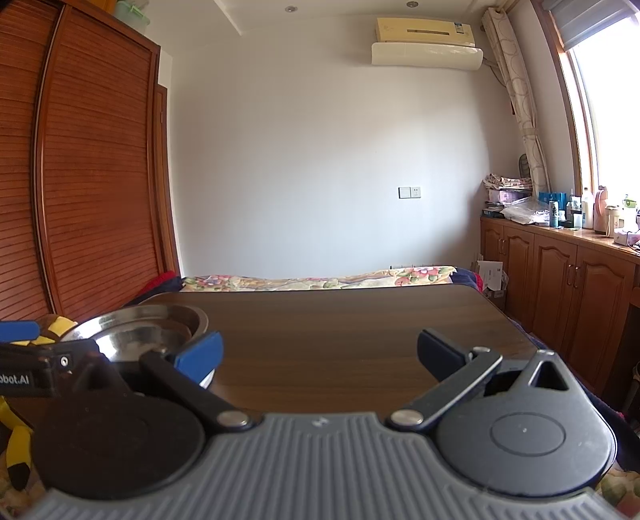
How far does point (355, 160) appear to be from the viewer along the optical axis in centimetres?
213.1

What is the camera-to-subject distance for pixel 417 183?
2124 mm

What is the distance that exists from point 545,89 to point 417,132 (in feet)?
3.566

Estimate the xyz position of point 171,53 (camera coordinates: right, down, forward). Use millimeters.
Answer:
(-1392, -1936, 1973)

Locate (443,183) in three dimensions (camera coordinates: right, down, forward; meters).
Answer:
(0.938, -0.613, 2.102)

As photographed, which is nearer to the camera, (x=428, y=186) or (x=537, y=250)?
(x=537, y=250)

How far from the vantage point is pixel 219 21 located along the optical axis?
168.8 centimetres

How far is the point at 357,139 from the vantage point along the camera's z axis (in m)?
2.093

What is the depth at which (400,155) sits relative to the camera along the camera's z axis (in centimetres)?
209.0

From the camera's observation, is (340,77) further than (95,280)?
Yes

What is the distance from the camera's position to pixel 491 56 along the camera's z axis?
68.47 inches

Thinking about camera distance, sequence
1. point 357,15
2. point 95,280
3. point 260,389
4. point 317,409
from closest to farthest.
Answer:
point 317,409
point 260,389
point 95,280
point 357,15

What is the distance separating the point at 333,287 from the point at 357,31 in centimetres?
208.3

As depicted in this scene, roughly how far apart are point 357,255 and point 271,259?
68.5 cm

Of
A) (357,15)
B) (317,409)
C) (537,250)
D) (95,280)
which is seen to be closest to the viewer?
(317,409)

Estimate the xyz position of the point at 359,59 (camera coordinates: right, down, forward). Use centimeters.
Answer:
(29.8, -161.1, 193.9)

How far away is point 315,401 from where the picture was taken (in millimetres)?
252

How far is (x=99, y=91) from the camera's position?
81.4 cm

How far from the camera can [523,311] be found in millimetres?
1516

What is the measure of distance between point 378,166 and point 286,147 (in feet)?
2.332

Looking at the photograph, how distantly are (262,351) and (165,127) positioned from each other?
2521 mm

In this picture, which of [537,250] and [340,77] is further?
[340,77]

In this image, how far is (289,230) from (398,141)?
43.09 inches
